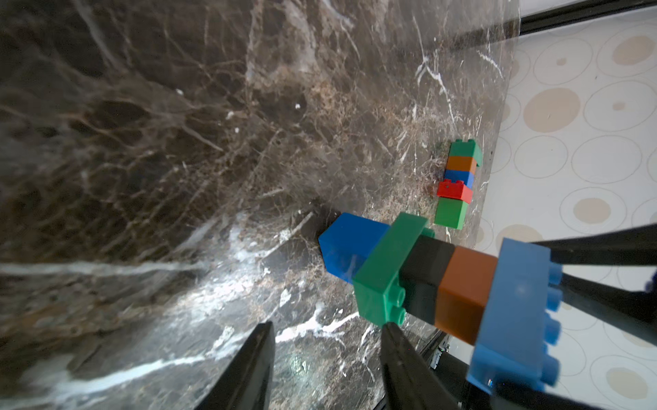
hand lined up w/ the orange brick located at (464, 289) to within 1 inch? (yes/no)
No
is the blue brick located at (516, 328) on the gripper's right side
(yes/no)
Yes
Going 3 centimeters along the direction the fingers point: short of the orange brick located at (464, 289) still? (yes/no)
No
